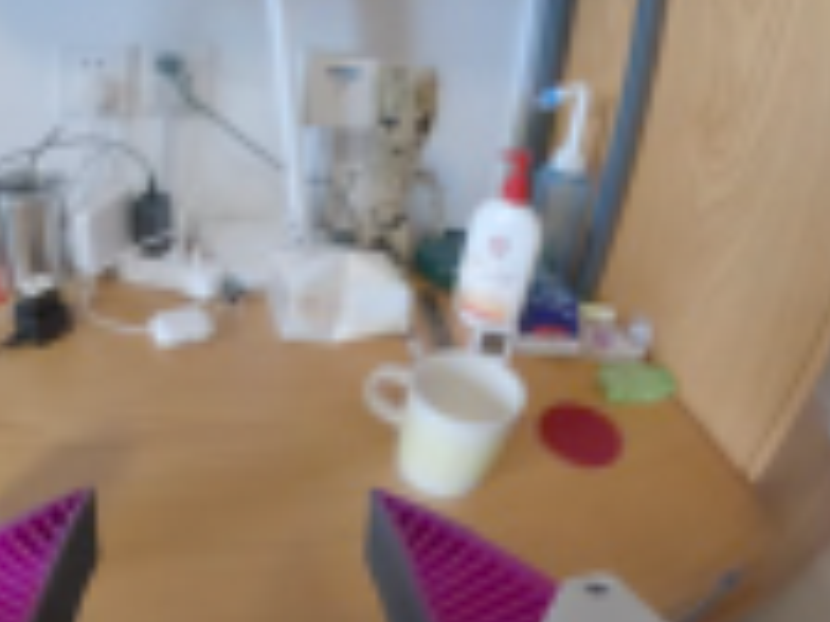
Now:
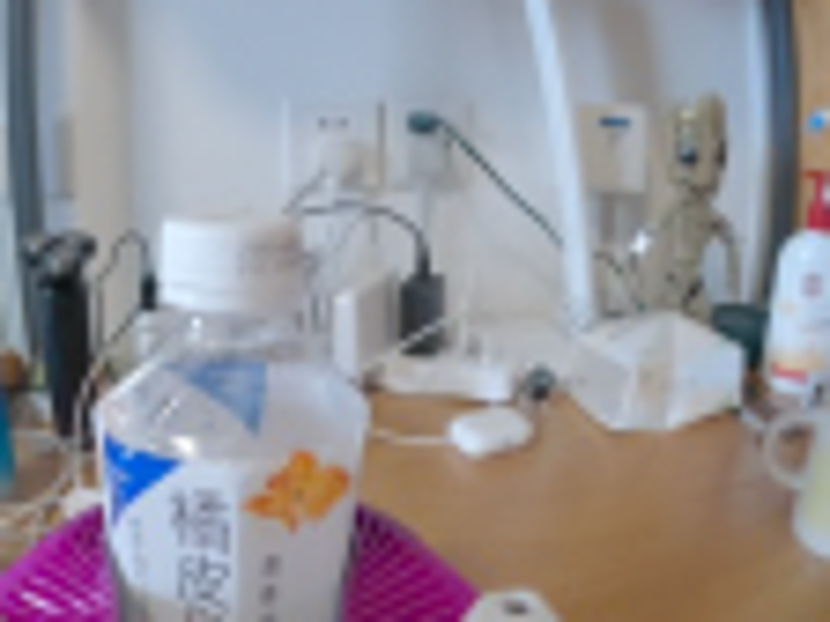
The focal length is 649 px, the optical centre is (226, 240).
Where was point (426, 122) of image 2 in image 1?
[171, 64]
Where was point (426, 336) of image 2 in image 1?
[157, 241]
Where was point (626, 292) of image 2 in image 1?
[344, 210]
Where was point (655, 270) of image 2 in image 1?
[362, 202]
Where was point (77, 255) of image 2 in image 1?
out of view
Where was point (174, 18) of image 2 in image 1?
out of view
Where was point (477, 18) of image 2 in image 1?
out of view
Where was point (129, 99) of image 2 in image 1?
out of view
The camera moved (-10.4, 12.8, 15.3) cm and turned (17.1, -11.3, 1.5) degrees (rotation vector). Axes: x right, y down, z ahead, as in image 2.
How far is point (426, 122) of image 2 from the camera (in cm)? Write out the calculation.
Match in image 1: (171, 64)
Lens distortion: too large to triangulate
Depth ~ 56.0 cm
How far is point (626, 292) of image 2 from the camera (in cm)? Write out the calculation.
Match in image 1: (344, 210)
Lens distortion: too large to triangulate
Depth ~ 53.1 cm
